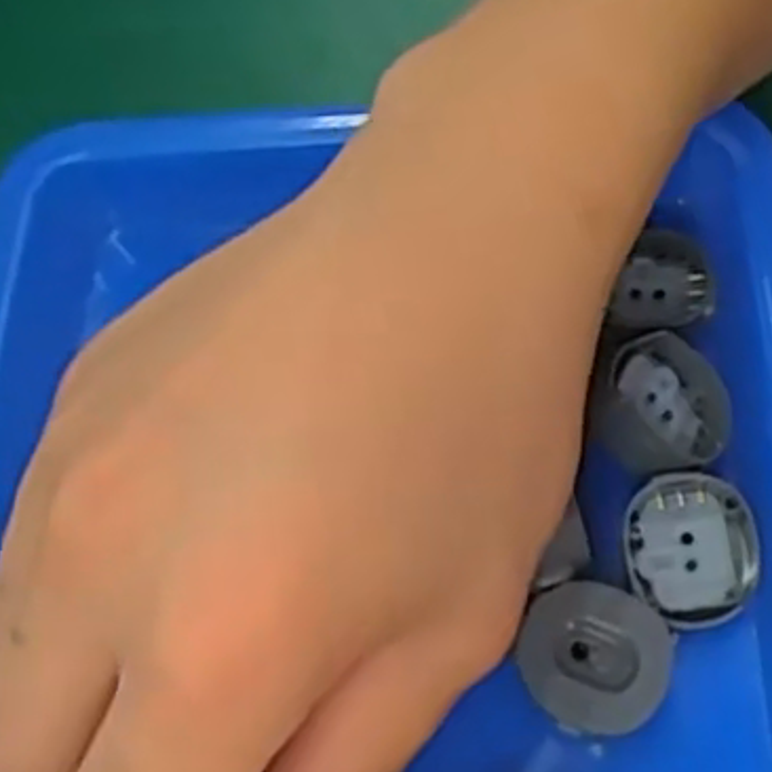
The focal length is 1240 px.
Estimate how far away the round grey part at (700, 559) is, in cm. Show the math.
Opposite edges: (692, 471), (692, 629)
Physical span: about 3.1 cm
Apparent span = 629 - 471 = 158 px
Distance = focal length * physical span / apparent span = 1240 * 3.1 / 158 = 24.3 cm
